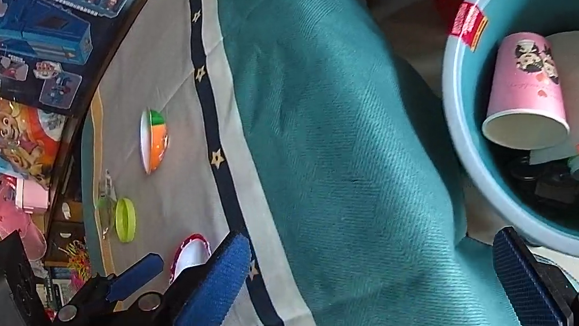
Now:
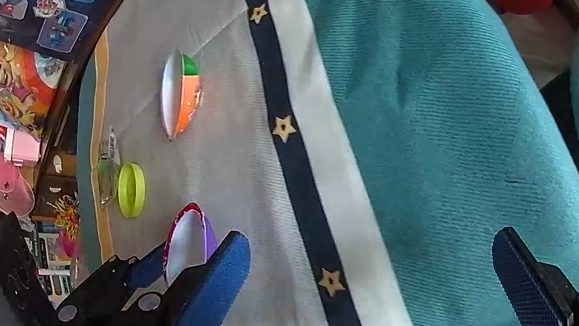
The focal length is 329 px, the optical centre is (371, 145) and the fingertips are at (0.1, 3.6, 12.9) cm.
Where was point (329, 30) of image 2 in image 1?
[241, 82]
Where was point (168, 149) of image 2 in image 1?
[148, 184]
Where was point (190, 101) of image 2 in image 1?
[159, 144]
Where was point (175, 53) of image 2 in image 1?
[146, 108]
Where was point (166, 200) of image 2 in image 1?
[150, 225]
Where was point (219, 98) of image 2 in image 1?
[180, 141]
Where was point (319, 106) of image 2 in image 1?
[236, 140]
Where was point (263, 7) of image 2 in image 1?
[203, 68]
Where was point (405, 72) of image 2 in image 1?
[284, 108]
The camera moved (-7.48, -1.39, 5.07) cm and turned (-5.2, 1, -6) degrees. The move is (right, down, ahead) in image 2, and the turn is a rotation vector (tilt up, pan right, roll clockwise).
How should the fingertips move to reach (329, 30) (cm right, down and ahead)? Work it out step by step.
Match in image 1: (241, 82)
Lens distortion: too large to triangulate
Depth ≈ 18.1 cm
Right of the camera ≈ -2.5 cm
Down from the camera ≈ -6.6 cm
From the fingertips = (right, down, depth) − fingertips = (-2.5, -6.6, 18.1) − (0.1, 3.6, 12.9) = (-2.6, -10.2, 5.2) cm
Would closing now pinch that exact spot? no
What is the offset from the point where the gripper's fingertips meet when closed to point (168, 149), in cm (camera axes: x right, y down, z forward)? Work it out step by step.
Match in image 1: (148, 184)
Lens distortion: too large to triangulate
Depth ≈ 24.5 cm
Right of the camera ≈ -17.5 cm
Down from the camera ≈ 0.4 cm
From the fingertips = (right, down, depth) − fingertips = (-17.5, 0.4, 24.5) − (0.1, 3.6, 12.9) = (-17.6, -3.2, 11.6) cm
Would closing now pinch that exact spot? no
